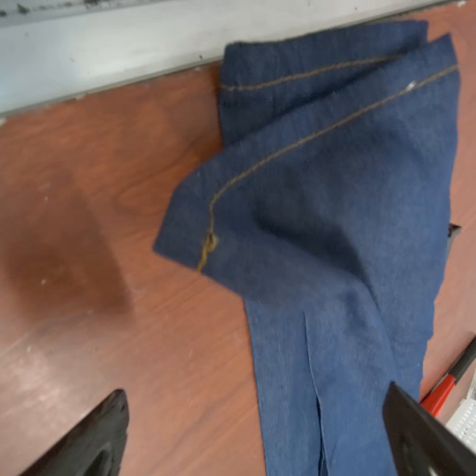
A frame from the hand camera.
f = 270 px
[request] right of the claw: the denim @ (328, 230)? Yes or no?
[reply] Yes
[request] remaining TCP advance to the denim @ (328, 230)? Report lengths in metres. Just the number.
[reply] 0.057
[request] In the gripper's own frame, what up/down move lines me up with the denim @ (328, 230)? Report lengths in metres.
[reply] up 0.036
